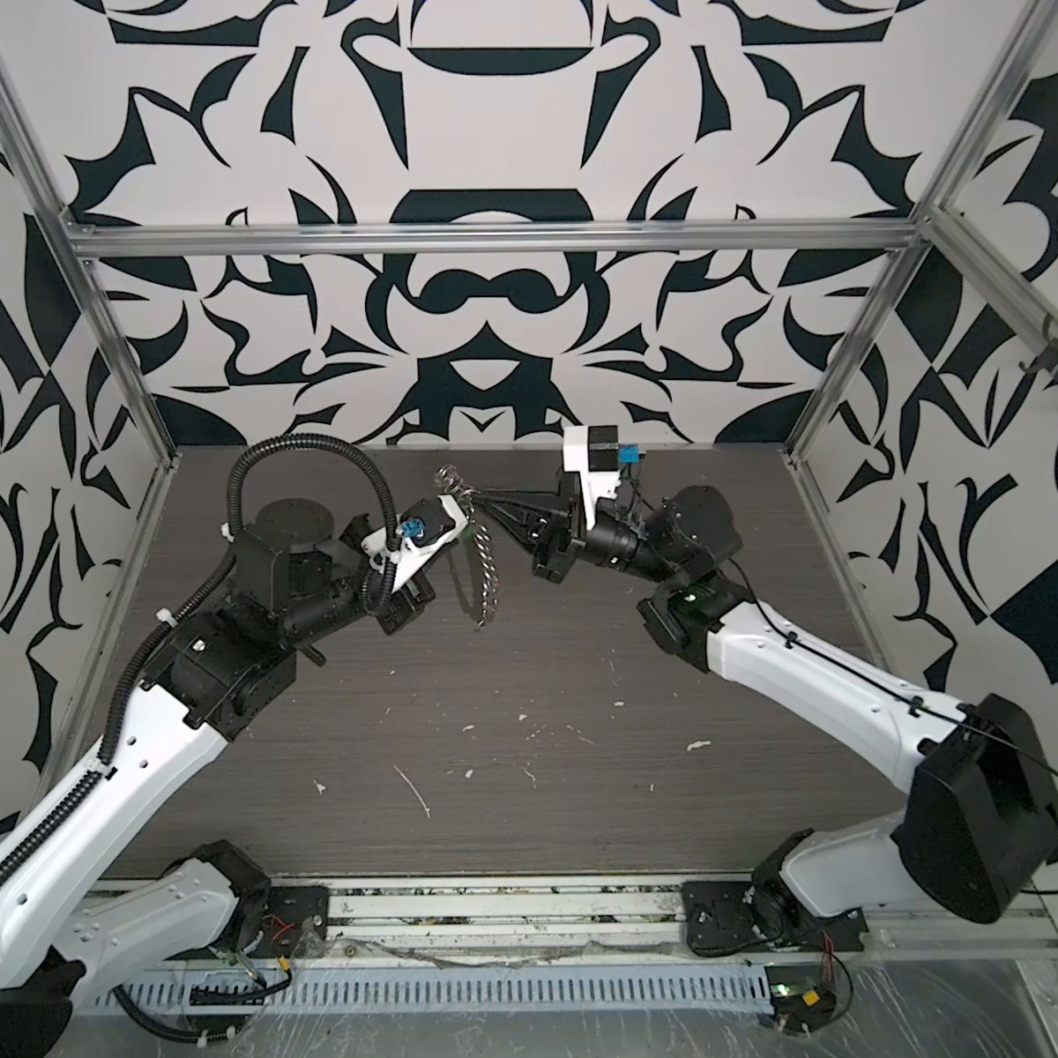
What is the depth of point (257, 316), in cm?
106.0
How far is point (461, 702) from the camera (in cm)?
92.7
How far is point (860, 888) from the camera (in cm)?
56.7
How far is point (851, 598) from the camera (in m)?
1.090
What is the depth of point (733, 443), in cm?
126.4
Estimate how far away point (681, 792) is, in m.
0.850
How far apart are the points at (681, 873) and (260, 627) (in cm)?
61.1
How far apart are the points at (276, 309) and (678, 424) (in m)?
0.738
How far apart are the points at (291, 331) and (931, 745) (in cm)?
97.6
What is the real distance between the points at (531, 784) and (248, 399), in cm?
79.3
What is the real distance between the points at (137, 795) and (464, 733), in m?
0.526
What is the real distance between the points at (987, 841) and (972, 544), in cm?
58.8
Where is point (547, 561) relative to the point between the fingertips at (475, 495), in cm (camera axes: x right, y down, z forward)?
6.6, 6.1, -1.1
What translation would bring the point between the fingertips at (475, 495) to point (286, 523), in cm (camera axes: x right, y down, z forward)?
-14.3, 2.4, -14.1
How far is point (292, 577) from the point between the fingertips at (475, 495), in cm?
20.8
